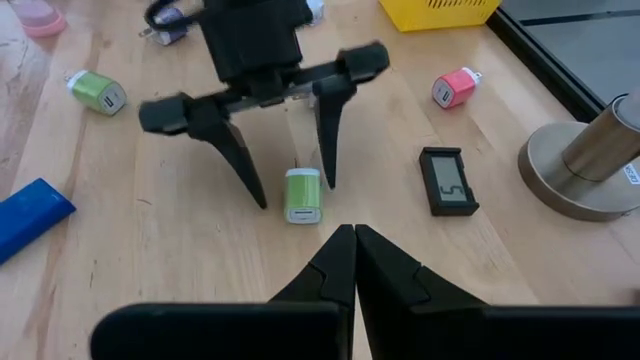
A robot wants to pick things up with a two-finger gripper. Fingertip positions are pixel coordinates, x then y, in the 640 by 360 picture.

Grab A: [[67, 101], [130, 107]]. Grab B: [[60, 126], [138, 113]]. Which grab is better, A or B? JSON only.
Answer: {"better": "A", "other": "slips"}

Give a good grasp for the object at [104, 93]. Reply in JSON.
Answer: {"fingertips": [[65, 106], [139, 97]]}

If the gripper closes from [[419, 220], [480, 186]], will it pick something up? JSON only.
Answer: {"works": true}

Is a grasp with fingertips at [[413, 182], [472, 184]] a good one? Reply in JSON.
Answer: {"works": true}

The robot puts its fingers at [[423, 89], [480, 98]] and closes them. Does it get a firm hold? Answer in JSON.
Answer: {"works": true}

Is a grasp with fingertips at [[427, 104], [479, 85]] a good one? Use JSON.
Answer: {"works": true}

